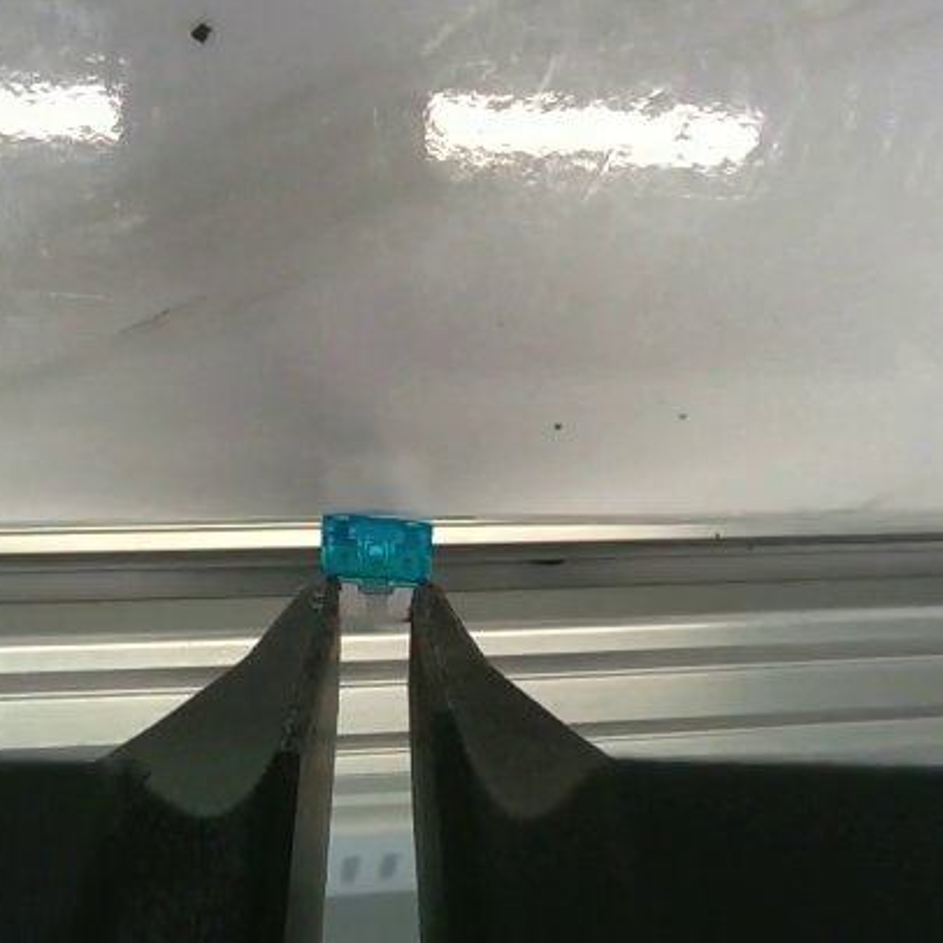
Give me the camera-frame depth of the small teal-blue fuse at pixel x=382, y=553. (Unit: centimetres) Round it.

15 cm

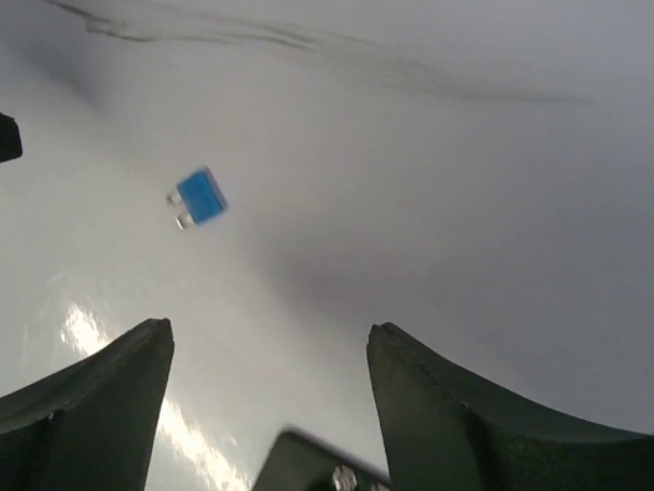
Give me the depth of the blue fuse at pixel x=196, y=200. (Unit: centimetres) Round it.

20 cm

